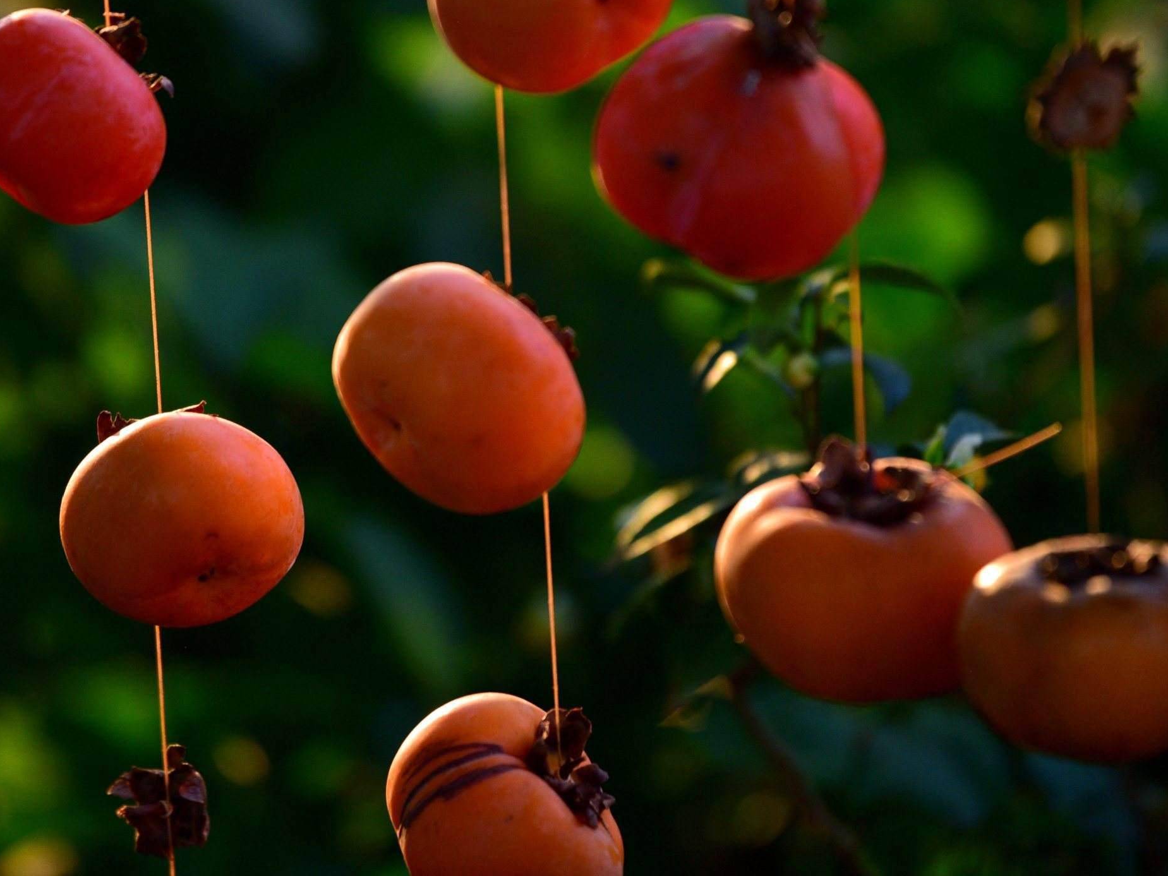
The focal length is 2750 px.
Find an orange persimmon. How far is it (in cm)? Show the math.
Position in the image: (459, 390)
Opposite edges: (366, 297), (554, 484)
Size in the image = √((554 − 366)² + (484 − 297)²) = 265 px
Real size ≈ 6.0 cm
Depth = focal length × real size ÷ size in the image = 2750 × 6.0 ÷ 265 = 62.3 cm
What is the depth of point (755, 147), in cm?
61.8
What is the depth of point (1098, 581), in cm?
65.8
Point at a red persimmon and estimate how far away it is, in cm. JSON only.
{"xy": [743, 138], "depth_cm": 61.9}
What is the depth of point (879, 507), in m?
0.666
